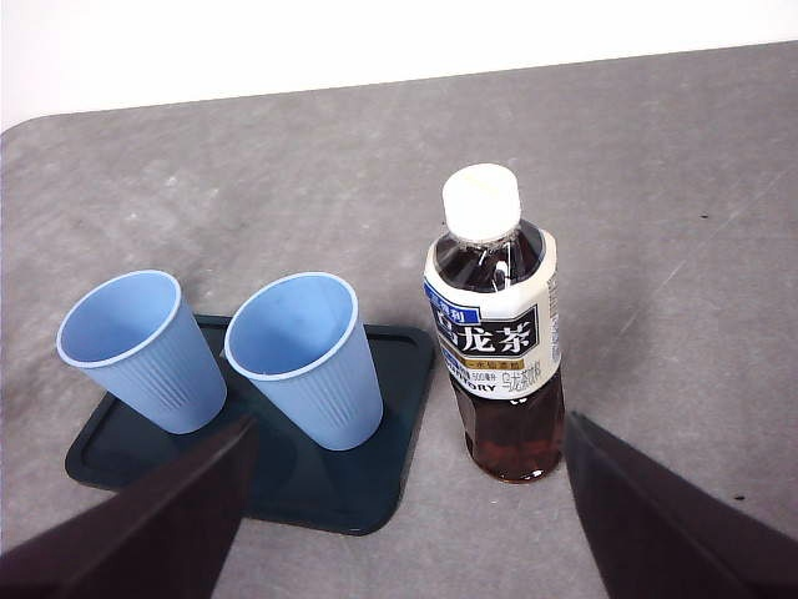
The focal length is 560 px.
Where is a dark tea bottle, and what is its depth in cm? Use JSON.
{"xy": [495, 327], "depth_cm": 24.1}
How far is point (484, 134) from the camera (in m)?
0.614
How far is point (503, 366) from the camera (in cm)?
26.1
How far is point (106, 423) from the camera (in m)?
0.444
